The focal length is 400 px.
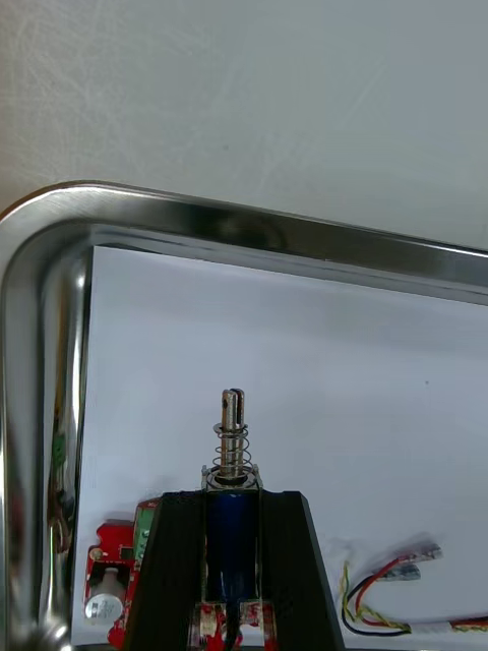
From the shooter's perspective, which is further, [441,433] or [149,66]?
[441,433]

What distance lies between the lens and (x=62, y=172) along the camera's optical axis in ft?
0.452

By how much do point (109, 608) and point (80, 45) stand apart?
0.708 feet

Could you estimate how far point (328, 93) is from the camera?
0.139 metres

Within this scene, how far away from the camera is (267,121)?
140 mm

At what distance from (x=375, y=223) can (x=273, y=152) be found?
4.8 centimetres

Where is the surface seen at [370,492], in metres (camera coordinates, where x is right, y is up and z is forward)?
(0.067, -0.087, 0.195)

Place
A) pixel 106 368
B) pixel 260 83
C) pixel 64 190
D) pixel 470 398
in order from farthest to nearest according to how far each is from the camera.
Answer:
pixel 470 398, pixel 106 368, pixel 260 83, pixel 64 190

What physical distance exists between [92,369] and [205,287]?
56mm

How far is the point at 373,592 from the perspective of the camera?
21.8cm

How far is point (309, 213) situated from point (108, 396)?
0.108 meters

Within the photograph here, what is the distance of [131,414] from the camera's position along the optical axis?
0.550ft

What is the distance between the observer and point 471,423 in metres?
0.188

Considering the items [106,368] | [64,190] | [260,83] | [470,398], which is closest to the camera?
[64,190]

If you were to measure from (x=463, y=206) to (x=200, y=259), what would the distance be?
10.6 centimetres

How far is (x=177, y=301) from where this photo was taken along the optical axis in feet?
0.506

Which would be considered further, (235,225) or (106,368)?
(106,368)

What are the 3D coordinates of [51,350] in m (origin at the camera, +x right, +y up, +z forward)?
(-0.067, -0.013, 0.146)

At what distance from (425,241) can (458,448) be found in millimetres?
118

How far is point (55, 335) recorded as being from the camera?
14.6 cm

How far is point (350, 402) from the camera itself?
17.7 centimetres

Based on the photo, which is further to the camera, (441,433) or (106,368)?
(441,433)

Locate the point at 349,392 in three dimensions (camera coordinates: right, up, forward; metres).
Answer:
(0.051, -0.034, 0.176)
